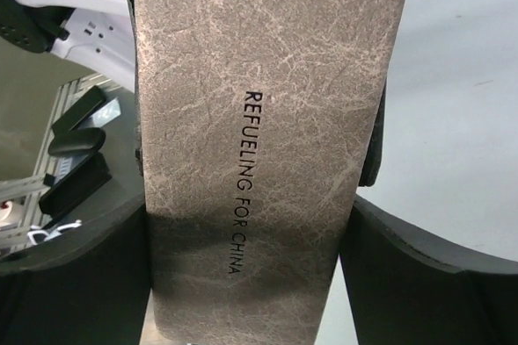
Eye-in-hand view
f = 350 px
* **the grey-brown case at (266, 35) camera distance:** 86 mm
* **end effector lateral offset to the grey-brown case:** 5 mm right
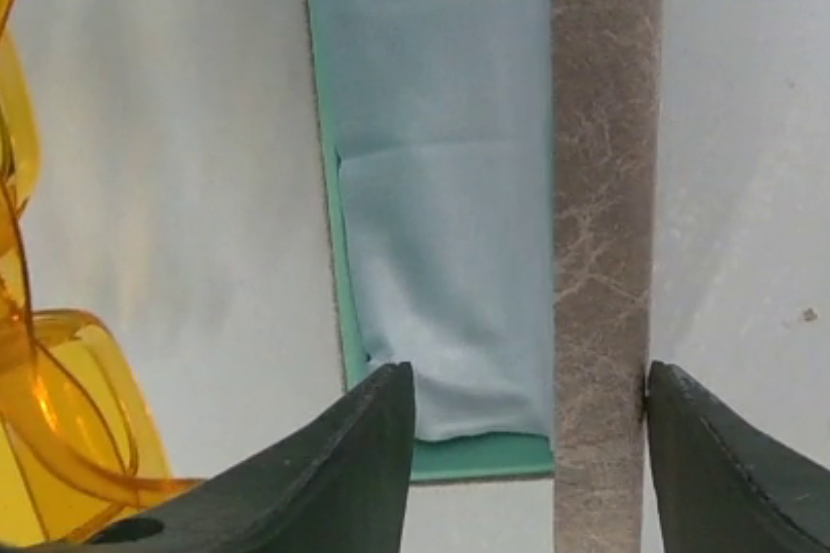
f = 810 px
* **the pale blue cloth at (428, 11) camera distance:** 208 mm
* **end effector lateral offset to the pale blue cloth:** 27 mm left
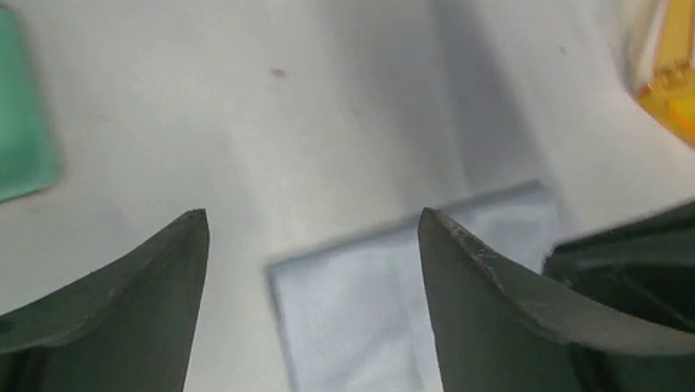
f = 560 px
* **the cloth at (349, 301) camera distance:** 228 mm
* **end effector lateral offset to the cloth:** 15 mm right
